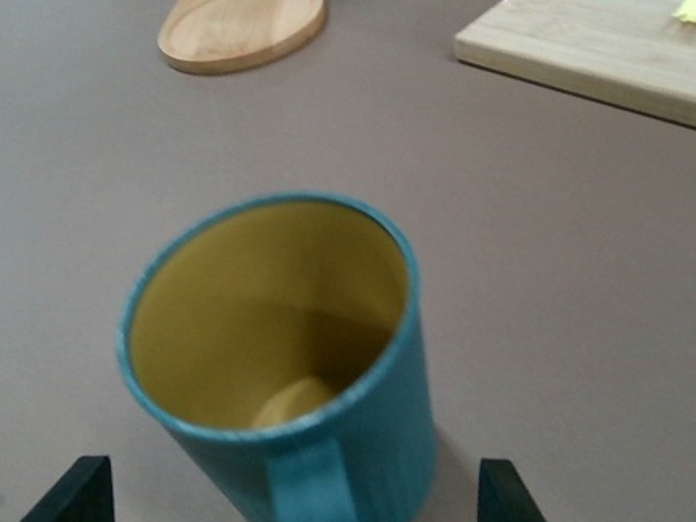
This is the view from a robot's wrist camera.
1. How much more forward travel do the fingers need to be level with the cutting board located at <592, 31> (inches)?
8.9 in
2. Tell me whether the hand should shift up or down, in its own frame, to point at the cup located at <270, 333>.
Up
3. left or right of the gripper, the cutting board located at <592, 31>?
Right
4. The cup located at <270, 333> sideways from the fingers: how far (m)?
Left: 0.013 m
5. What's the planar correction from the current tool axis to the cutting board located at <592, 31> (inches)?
Right: 6.5 in and up: 7.1 in
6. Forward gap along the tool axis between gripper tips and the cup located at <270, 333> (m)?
0.061 m
